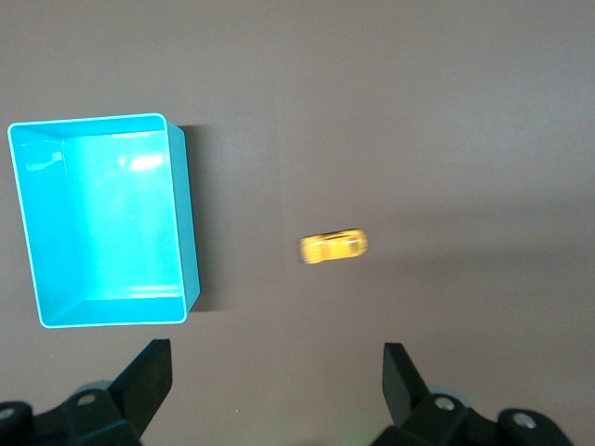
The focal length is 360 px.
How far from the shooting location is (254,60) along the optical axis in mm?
598

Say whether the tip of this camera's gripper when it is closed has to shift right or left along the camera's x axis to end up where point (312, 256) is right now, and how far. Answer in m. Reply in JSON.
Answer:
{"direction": "right", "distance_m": 0.032}

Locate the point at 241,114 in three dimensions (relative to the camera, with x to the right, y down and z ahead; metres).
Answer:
(-0.101, -0.191, 0.611)

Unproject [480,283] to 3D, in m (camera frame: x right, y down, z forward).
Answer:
(0.321, 0.102, 0.641)

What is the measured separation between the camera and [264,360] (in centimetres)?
67.5

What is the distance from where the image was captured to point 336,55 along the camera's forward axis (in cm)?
59.3

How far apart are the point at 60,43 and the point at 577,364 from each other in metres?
1.07

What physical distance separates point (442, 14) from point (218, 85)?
38.5cm

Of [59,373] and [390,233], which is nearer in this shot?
[390,233]

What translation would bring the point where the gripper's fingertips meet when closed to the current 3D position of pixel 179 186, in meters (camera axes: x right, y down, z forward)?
(-0.184, -0.128, 0.416)

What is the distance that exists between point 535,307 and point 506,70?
1.363 feet

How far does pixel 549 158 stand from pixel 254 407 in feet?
2.28

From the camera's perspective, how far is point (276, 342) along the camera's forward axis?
66.9 cm

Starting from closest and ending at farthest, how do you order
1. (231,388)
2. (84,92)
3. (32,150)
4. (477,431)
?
1. (477,431)
2. (32,150)
3. (84,92)
4. (231,388)

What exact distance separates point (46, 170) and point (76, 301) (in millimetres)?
236

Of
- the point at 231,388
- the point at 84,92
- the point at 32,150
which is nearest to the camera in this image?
the point at 32,150

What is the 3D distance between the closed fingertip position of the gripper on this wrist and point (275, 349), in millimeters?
534

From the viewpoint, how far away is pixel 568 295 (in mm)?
639

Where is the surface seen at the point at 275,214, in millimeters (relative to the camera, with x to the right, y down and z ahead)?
(-43, -22, 634)

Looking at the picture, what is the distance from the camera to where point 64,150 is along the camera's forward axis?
2.070 ft

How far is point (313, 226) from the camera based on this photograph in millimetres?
635

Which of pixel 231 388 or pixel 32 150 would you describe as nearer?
pixel 32 150

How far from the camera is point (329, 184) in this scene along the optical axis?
0.62 metres

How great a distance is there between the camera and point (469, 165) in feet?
2.01

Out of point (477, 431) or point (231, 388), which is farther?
point (231, 388)

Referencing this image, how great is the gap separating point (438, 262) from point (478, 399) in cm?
27.9

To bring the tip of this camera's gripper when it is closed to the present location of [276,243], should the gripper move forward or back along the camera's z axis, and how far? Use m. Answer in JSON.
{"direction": "forward", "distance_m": 0.477}
